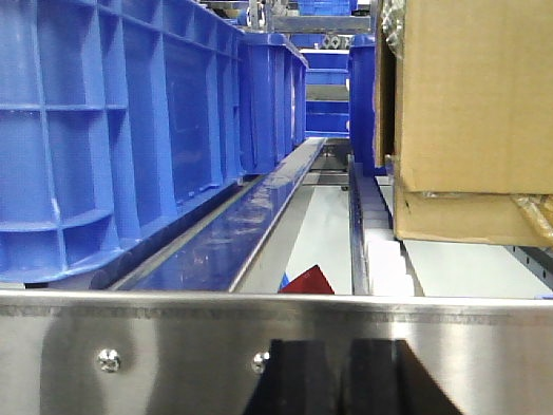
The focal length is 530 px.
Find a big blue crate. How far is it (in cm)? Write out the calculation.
Location: (272, 65)
Edges: (273, 34), (273, 168)
Size in pixels = 168 - 34 = 134 px
Physical size ≈ 17.6 cm
Distance = focal length * physical size / size in pixels = 530 * 17.6 / 134 = 69.6 cm
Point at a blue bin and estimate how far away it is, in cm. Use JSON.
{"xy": [362, 53], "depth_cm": 80.2}
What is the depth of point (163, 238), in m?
0.364
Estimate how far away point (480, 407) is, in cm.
20.2
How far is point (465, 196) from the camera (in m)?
0.342
